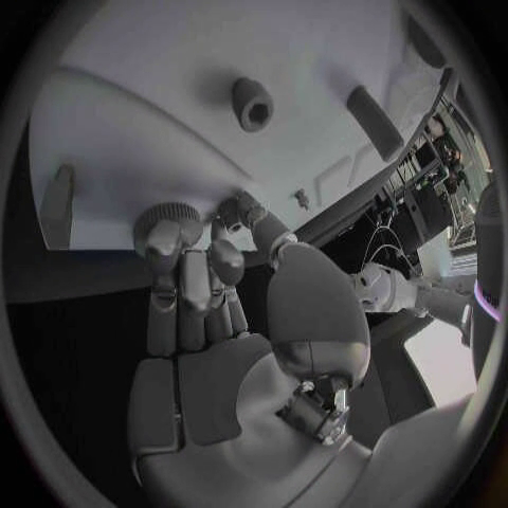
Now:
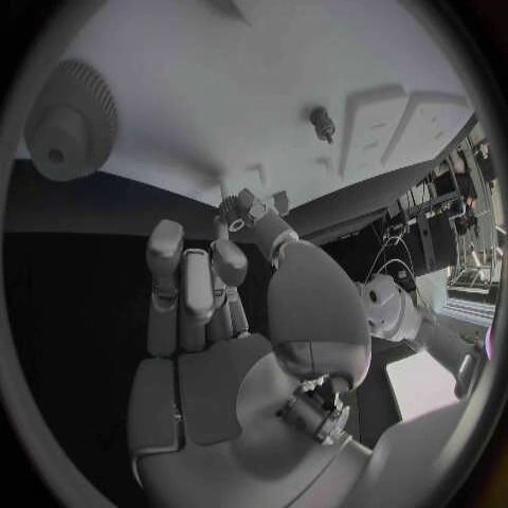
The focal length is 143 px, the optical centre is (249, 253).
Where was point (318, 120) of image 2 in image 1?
[302, 194]
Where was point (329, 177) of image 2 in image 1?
[314, 207]
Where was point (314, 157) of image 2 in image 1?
[302, 204]
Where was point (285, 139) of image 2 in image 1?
[284, 205]
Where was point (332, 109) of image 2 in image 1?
[309, 183]
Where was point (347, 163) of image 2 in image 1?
[325, 198]
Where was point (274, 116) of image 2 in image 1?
[278, 199]
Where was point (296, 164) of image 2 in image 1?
[291, 211]
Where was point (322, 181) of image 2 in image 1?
[310, 211]
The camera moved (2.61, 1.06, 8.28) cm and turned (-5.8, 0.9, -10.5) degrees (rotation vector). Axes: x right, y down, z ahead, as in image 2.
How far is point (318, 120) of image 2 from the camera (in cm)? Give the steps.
Match in image 1: (302, 194)
Lens distortion: too large to triangulate
Depth by eye ≈ 7.3 cm
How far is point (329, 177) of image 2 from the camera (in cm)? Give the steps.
Match in image 1: (314, 207)
Lens distortion: too large to triangulate
Depth by eye ≈ 16.5 cm
